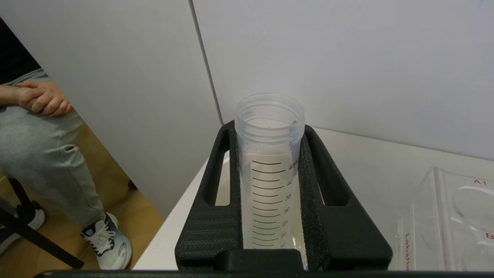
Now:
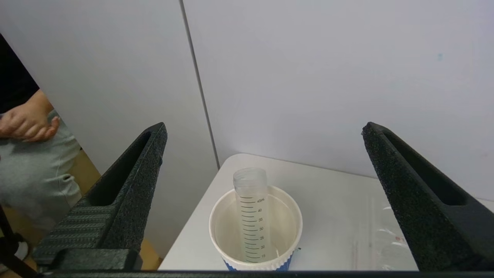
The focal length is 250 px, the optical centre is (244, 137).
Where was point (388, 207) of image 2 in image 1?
[447, 186]
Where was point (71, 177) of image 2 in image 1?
[75, 148]
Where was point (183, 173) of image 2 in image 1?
[186, 143]
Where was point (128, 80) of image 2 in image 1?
[112, 26]
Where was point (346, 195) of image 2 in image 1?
[387, 170]
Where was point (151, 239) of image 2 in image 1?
[160, 212]
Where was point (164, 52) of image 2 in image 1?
out of view
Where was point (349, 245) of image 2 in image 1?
[394, 235]
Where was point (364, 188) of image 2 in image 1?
[411, 160]
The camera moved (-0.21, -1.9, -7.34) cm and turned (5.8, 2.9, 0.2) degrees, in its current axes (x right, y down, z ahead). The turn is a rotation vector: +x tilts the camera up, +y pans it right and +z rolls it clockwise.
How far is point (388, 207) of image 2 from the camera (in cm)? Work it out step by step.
Same point in image 1: (447, 186)
Lens distortion: small
Without the rotation = (447, 186) rotated by (-5.8, -2.9, -0.2) degrees = (432, 210)
Parallax in x = 432 − 388 = 44 px
Pixels from centre = 432 − 244 = 188 px
Depth = (focal length × move right − pixels from centre × move ahead) / parallax = (250 × (-0.21) − 188 × (-7.34)) / 44 = (-52.5 − (-1379.92)) / 44 = 1327.42 / 44 = 30.2 cm
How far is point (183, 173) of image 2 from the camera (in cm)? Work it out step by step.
Same point in image 1: (186, 143)
Lens distortion: small
Without the rotation = (186, 143) rotated by (-5.8, -2.9, -0.2) degrees = (172, 169)
Parallax in x = 172 − 183 = -11 px
Pixels from centre = 172 − 244 = -72 px
Depth = (focal length × move right − pixels from centre × move ahead) / parallax = (250 × (-0.21) − (-72) × (-7.34)) / (-11) = (-52.5 − 528.48) / (-11) = -580.98 / (-11) = 52.8 cm
